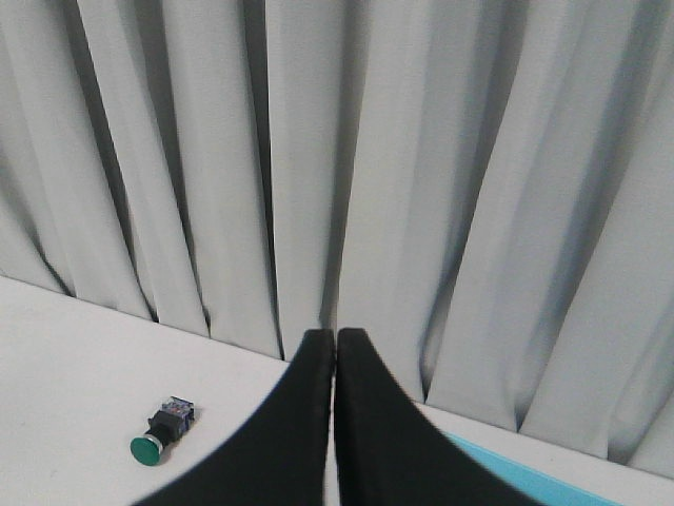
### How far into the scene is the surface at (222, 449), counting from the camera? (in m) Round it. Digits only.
0.07

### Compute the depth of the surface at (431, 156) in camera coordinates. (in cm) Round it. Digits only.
49

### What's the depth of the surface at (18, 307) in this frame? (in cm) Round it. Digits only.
83

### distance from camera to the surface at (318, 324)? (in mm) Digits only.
663

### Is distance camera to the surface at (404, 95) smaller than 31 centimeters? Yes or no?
No.

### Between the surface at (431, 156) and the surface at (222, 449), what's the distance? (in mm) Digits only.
448

